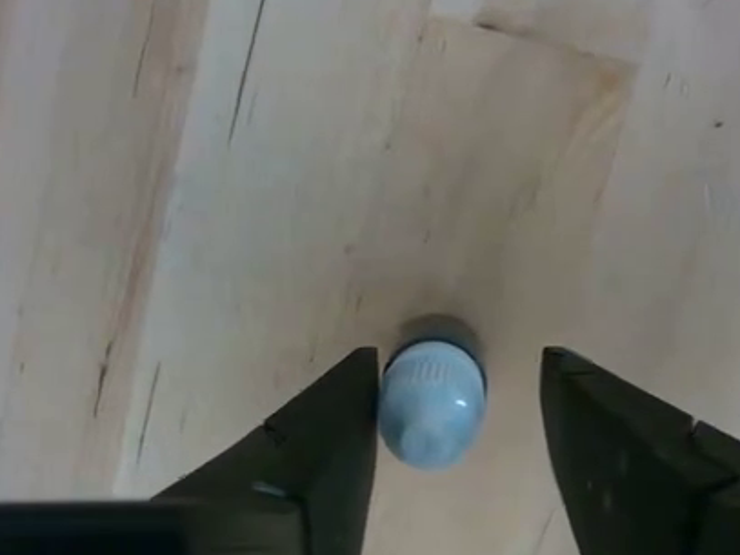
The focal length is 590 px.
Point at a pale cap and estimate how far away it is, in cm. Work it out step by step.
Location: (431, 406)
Opposite edges: (432, 341), (432, 468)
Size in the image = 468 - 341 = 127 px
Actual size ≈ 2.0 cm
Distance from the camera = focal length * actual size / size in the image = 590 * 2.0 / 127 = 9.3 cm
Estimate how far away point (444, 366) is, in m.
0.092
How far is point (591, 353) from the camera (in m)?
0.123
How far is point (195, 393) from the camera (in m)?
0.132
